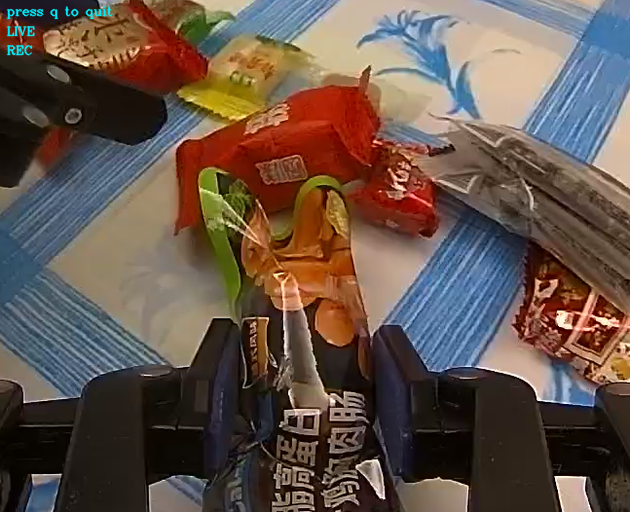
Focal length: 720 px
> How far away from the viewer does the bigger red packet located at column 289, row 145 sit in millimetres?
The bigger red packet located at column 289, row 145 has a depth from the camera of 191 millimetres.
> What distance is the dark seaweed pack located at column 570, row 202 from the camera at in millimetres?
Looking through the camera, the dark seaweed pack located at column 570, row 202 is about 179 millimetres away.
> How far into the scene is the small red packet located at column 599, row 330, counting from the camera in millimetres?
From the viewpoint of this photo, the small red packet located at column 599, row 330 is 174 millimetres away.
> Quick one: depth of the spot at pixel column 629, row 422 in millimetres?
The spot at pixel column 629, row 422 has a depth from the camera of 81 millimetres.
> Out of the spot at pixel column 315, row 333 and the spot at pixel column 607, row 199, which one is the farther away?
Measured from the camera, the farther of the spot at pixel column 315, row 333 and the spot at pixel column 607, row 199 is the spot at pixel column 607, row 199.
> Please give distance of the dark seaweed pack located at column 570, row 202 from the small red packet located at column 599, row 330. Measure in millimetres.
The real-world distance between the dark seaweed pack located at column 570, row 202 and the small red packet located at column 599, row 330 is approximately 34 millimetres.
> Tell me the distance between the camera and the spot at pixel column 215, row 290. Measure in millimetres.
Relative to the camera, the spot at pixel column 215, row 290 sits at a depth of 200 millimetres.
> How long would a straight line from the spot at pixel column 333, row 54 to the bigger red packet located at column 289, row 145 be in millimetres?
The real-world distance between the spot at pixel column 333, row 54 and the bigger red packet located at column 289, row 145 is approximately 85 millimetres.
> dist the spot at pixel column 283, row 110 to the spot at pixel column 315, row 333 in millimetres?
The 3D distance between the spot at pixel column 283, row 110 and the spot at pixel column 315, row 333 comes to 86 millimetres.
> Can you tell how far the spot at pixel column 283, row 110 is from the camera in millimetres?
The estimated depth of the spot at pixel column 283, row 110 from the camera is 200 millimetres.
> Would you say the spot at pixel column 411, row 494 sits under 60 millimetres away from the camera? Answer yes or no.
no
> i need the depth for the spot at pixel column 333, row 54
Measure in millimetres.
The range from the camera to the spot at pixel column 333, row 54 is 261 millimetres.
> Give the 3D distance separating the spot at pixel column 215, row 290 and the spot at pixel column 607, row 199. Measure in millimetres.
The straight-line distance between the spot at pixel column 215, row 290 and the spot at pixel column 607, row 199 is 108 millimetres.
